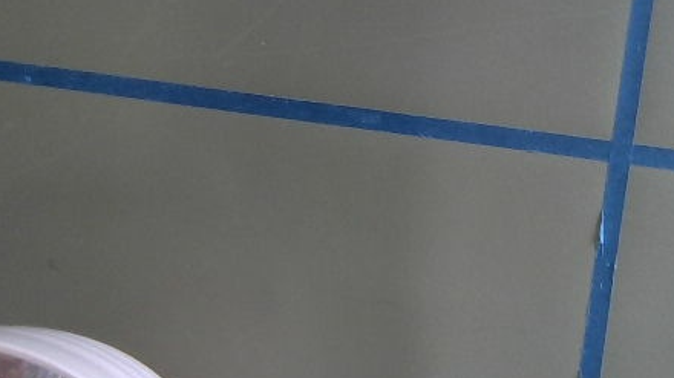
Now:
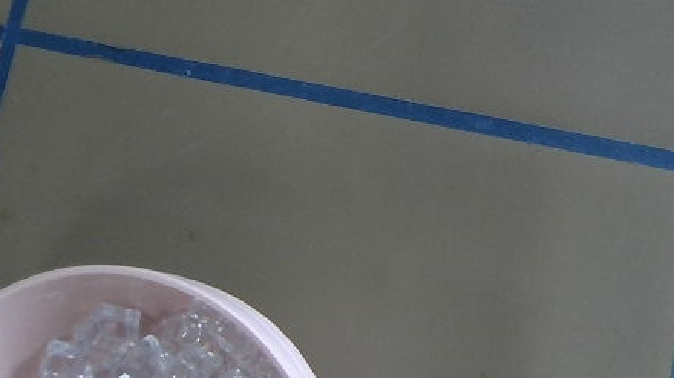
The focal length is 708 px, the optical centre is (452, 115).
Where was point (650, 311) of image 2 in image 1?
[556, 306]
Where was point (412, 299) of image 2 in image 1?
[304, 313]
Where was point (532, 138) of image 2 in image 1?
[423, 131]
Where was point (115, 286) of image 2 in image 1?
out of view
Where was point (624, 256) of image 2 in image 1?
[527, 251]
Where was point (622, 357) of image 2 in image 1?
[529, 355]
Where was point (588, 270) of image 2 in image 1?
[490, 268]
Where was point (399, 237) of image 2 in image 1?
[284, 248]
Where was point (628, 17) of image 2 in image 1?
out of view
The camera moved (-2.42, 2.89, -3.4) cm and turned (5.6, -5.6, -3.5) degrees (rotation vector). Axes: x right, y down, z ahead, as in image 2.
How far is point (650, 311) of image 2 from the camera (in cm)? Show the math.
Match in image 1: (556, 306)
Lens distortion: small
Corrected for the turn = (556, 306) rotated by (-5.6, 5.6, 3.5) degrees = (618, 396)
Shift in y = 396 − 311 = 85 px
Pixels from centre = 396 − 115 = 281 px
Depth = (focal length × move down − pixels from centre × move ahead) / shift = (708 × 2.89 − 281 × (-3.4)) / 85 = (2046.12 − (-955.4)) / 85 = 3001.52 / 85 = 35.3 cm
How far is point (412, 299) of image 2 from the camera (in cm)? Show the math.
Match in image 1: (304, 313)
Lens distortion: small
Corrected for the turn = (304, 313) rotated by (-5.6, 5.6, 3.5) degrees = (357, 378)
Shift in y = 378 − 299 = 79 px
Pixels from centre = 378 − 115 = 263 px
Depth = (focal length × move down − pixels from centre × move ahead) / shift = (708 × 2.89 − 263 × (-3.4)) / 79 = (2046.12 − (-894.2)) / 79 = 2940.32 / 79 = 37.2 cm
